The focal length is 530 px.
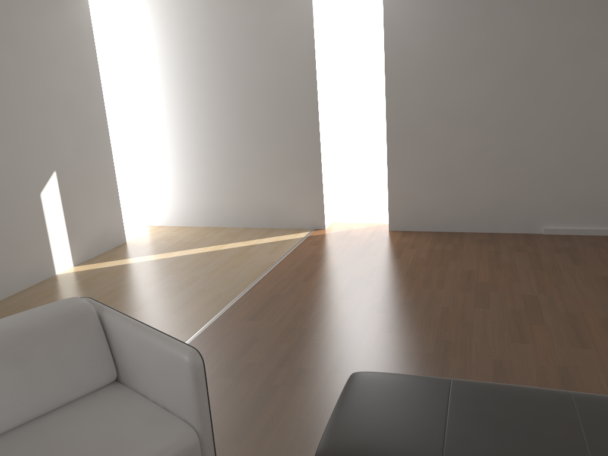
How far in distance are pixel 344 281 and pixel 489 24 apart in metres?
2.72

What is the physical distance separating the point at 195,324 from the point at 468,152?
10.3ft

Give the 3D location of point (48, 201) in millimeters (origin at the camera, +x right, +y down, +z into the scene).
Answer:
(-2321, -240, 4781)

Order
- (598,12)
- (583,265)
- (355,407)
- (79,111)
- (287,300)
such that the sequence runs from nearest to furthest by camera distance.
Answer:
(355,407), (287,300), (583,265), (598,12), (79,111)

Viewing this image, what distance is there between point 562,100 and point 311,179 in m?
2.53

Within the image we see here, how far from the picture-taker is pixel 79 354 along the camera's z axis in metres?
2.12

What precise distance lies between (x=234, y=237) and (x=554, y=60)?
11.6 ft

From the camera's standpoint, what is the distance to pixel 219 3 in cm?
552

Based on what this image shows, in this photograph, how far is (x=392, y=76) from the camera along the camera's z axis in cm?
517

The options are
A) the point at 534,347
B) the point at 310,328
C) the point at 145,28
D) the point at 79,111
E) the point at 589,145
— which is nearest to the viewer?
the point at 534,347

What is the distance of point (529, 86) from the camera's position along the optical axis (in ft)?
15.8

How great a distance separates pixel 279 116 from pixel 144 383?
13.2 ft

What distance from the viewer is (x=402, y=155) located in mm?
5347

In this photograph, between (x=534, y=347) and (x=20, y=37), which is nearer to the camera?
(x=534, y=347)

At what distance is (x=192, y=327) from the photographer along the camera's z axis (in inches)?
141

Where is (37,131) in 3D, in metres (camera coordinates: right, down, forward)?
(-2.35, -0.85, 4.65)

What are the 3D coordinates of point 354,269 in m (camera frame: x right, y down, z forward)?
(0.43, 0.35, 4.49)

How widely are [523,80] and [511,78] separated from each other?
106 millimetres

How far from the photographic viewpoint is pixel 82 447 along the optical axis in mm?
1794

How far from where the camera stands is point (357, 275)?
434cm

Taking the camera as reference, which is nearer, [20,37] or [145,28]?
[20,37]

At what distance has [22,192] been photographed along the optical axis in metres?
4.51

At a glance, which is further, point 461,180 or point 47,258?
point 461,180
